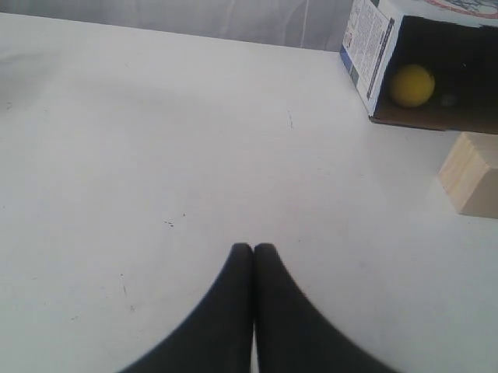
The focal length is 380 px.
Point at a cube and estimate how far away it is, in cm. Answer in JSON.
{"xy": [472, 175], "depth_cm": 36.2}
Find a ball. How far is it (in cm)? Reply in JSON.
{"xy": [412, 85], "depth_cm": 46.8}
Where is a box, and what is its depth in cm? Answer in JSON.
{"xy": [371, 47], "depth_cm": 50.0}
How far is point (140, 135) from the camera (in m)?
0.415
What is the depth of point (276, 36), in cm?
71.2
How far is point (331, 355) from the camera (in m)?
0.062
